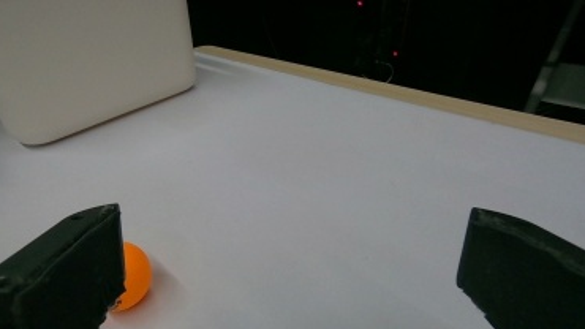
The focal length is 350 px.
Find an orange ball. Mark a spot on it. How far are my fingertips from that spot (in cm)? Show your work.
Where the fingertips would meet: at (282, 209), depth ≈ 11.2 cm
Orange ball: at (136, 261), depth ≈ 19.6 cm
Forward = object depth - fingertip depth = 19.6 - 11.2 = 8.4 cm
Right of the fingertips ≈ -7.7 cm
Down from the fingertips ≈ 3.5 cm
Straight-line distance = √(forward² + right² + down²) = √(8.4² + (-7.7)² + 3.5²) = 11.9 cm
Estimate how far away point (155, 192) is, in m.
0.296
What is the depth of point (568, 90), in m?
1.257
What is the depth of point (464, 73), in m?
1.232
